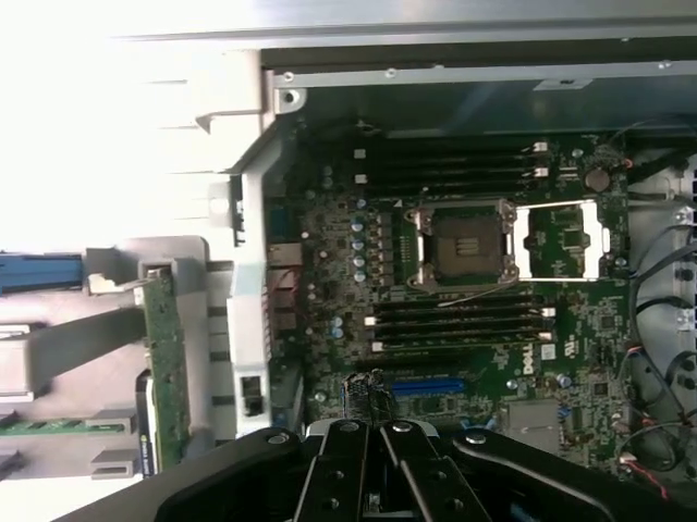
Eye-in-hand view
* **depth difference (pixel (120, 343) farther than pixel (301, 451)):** 10 inches
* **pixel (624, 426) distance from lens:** 15 inches
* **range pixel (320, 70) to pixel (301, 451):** 7 inches
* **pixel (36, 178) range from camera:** 15 inches
